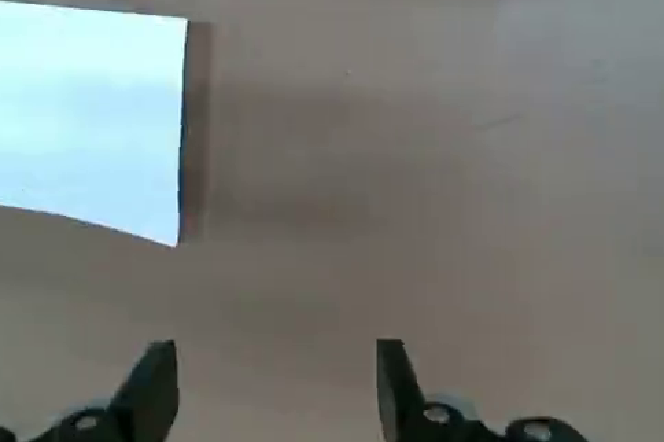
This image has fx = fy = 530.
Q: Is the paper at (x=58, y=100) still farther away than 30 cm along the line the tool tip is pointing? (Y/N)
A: Y
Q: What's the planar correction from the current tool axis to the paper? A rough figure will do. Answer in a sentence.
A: Move the gripper 24 cm left and 8 cm up.
